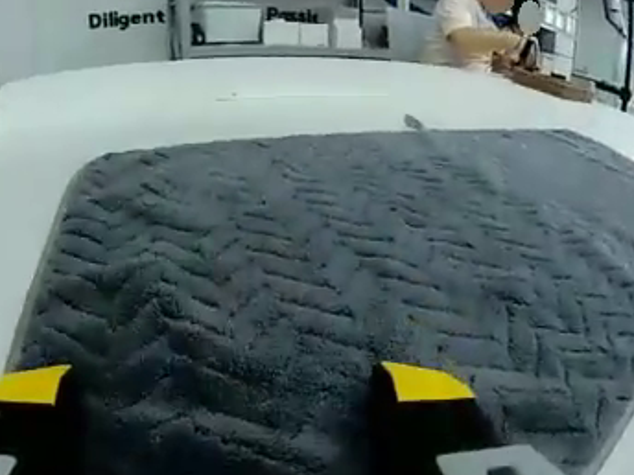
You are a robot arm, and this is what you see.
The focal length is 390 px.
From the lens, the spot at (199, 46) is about 2068 mm away.
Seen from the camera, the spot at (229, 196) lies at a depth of 231 mm.
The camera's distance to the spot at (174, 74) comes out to 689 mm.
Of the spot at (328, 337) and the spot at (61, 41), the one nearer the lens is the spot at (328, 337).
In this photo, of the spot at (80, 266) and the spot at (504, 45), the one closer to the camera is the spot at (80, 266).
